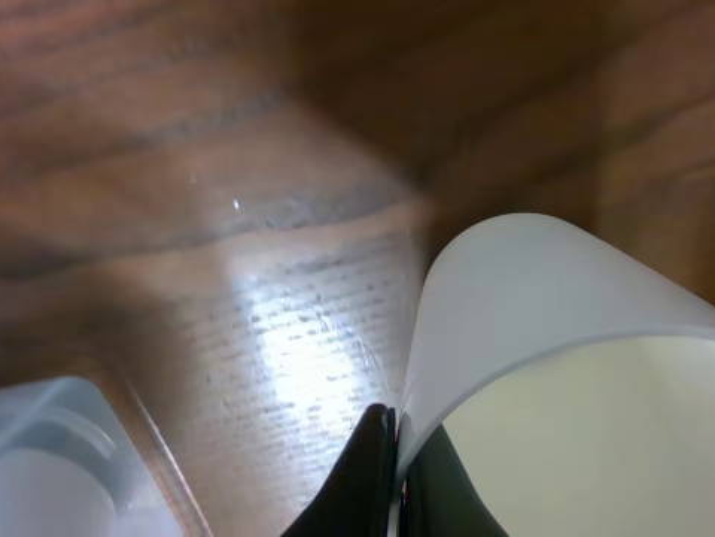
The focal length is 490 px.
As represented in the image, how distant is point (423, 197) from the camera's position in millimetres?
140

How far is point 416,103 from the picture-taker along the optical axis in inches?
5.11

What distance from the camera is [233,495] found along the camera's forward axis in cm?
18.4

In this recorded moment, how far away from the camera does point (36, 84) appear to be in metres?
0.128

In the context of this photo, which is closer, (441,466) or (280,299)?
(441,466)

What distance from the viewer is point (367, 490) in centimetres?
6.7

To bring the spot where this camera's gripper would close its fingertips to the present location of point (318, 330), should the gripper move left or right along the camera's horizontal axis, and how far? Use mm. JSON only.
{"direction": "left", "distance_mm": 20}

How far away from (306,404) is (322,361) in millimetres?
19

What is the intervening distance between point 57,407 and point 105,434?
17 mm

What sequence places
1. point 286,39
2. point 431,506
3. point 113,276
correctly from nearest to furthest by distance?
point 431,506
point 286,39
point 113,276

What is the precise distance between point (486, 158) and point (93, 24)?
106 millimetres

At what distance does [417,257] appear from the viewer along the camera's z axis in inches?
5.80

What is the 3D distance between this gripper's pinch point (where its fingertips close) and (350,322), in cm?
6.4

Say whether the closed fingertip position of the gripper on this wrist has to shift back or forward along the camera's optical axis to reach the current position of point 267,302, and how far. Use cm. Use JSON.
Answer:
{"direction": "forward", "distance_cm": 5.8}

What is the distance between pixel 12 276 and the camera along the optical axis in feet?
0.487

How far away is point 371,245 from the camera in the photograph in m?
0.146

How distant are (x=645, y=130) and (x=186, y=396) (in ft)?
0.544

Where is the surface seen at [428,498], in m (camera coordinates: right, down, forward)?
(0.009, 0.031, 0.064)

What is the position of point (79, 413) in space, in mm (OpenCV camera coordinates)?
(-91, 48, 166)

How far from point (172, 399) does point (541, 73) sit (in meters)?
0.152

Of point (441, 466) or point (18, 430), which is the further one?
point (18, 430)

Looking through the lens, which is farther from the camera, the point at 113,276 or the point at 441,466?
the point at 113,276

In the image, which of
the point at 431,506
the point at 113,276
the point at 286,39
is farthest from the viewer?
the point at 113,276

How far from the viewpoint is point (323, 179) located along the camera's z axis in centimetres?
13.8

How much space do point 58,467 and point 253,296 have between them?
0.091 m

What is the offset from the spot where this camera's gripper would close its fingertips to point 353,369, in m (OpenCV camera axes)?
(-0.008, -0.001, 0.068)

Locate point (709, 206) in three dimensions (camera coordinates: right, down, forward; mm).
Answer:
(110, -19, 142)
